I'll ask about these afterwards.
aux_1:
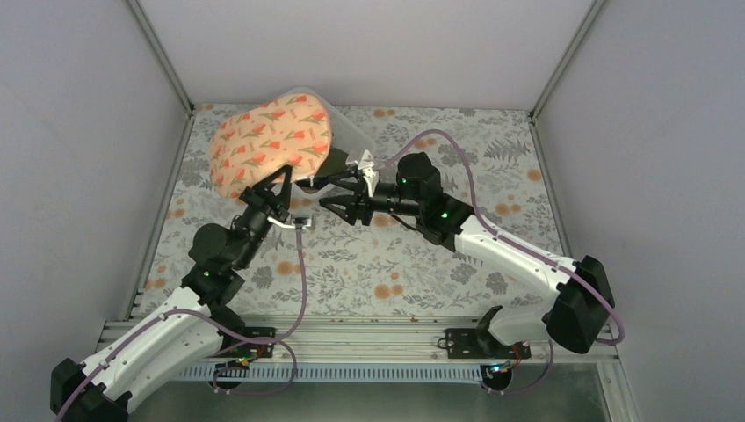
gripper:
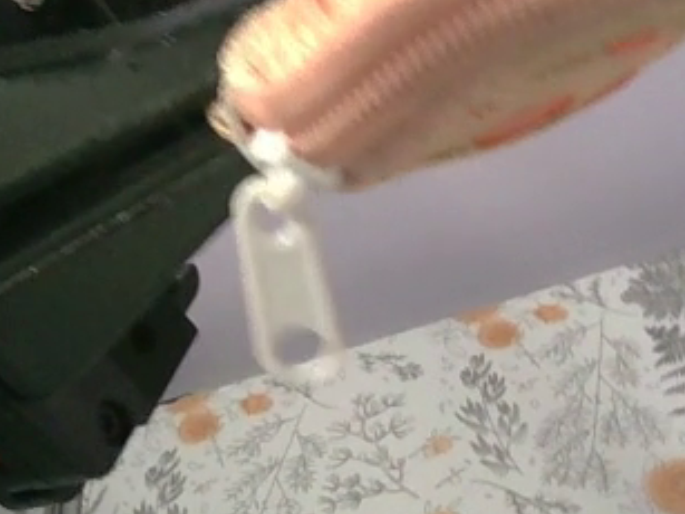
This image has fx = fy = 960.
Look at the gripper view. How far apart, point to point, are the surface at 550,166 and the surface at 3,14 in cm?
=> Roughly 57.1 centimetres.
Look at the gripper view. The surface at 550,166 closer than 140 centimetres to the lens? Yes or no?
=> Yes.
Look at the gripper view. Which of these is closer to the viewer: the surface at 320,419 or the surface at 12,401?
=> The surface at 12,401.
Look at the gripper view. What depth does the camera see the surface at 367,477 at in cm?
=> Roughly 54.7 centimetres.
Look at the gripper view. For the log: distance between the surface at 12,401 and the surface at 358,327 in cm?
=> Roughly 57.4 centimetres.
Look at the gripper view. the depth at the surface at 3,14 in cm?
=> Roughly 14.6 centimetres.
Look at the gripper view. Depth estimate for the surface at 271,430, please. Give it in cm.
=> Roughly 60.2 centimetres.
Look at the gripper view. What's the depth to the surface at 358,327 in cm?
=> Roughly 71.7 centimetres.
